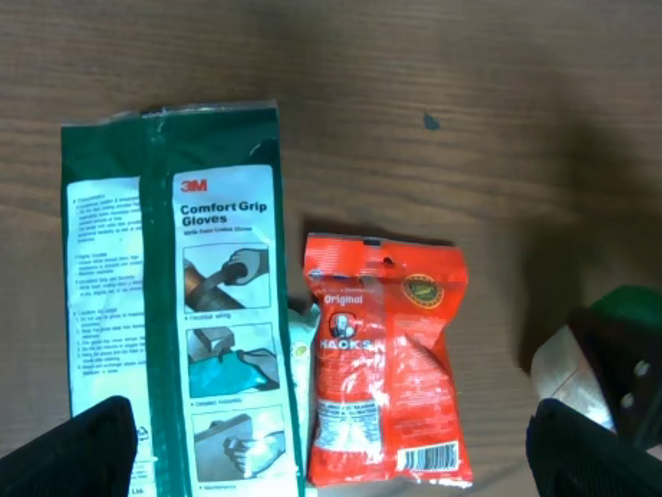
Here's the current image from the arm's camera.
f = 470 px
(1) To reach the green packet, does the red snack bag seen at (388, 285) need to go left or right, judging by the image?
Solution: left
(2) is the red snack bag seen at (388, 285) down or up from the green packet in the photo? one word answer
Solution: down
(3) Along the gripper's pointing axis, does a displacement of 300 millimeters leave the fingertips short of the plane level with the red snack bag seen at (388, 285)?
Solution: nope
